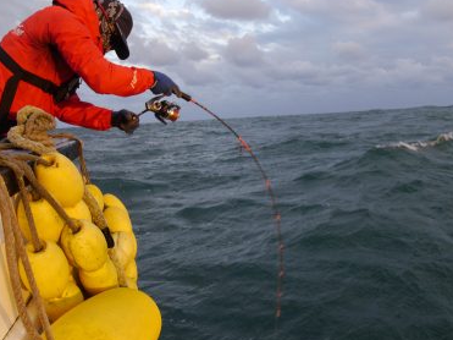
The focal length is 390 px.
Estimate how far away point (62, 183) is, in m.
1.83
